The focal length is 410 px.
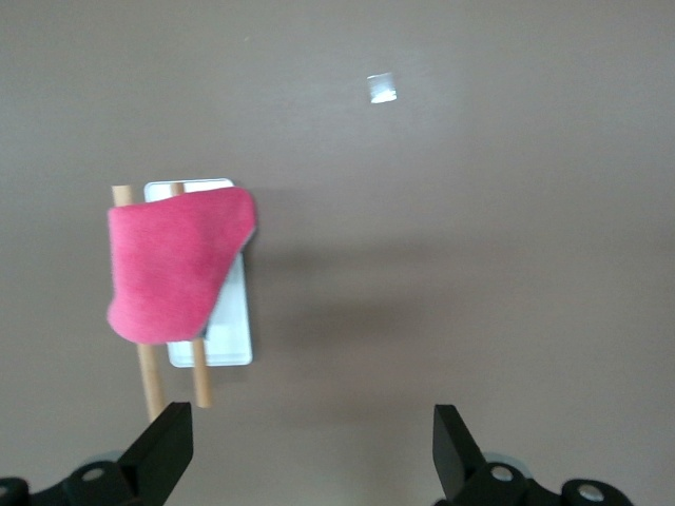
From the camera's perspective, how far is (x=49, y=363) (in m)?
0.538

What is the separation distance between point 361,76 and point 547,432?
20.71 inches

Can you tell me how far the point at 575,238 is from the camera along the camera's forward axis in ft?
1.646

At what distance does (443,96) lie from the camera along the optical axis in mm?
468

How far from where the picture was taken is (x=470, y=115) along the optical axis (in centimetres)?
47.2

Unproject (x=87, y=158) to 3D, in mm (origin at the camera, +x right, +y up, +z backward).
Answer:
(-303, 118, -484)

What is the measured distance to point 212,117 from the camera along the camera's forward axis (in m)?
0.474

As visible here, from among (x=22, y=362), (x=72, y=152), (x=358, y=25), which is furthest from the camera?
(x=22, y=362)

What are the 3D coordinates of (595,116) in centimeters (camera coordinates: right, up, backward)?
(29.7, 16.5, -47.2)

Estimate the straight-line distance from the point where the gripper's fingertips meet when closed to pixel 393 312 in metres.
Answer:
0.366

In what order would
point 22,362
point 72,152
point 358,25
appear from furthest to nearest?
point 22,362, point 72,152, point 358,25

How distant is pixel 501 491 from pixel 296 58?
1.536 ft

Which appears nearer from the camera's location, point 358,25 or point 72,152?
point 358,25

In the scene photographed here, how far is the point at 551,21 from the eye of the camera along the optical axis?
452 millimetres

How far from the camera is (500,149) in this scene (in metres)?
0.480

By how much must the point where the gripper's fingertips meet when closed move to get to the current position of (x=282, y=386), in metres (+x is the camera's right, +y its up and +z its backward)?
(-0.068, -0.109, -0.379)

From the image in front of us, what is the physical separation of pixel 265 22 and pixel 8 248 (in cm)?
41.8

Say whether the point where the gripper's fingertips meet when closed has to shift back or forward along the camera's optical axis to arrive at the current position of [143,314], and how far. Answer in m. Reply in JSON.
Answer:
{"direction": "forward", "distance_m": 0.213}

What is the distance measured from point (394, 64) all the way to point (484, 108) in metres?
0.115

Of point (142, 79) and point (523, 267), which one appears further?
point (523, 267)

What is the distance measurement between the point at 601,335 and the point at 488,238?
0.203m

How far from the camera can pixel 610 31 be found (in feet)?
1.489

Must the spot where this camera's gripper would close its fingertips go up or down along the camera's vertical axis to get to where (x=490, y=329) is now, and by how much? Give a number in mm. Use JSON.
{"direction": "down", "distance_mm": 30}

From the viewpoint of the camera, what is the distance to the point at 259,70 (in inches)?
18.24

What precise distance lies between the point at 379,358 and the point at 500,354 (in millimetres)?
159

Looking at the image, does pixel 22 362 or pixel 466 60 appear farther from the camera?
pixel 22 362

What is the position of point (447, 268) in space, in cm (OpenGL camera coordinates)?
(13.3, -1.3, -51.0)
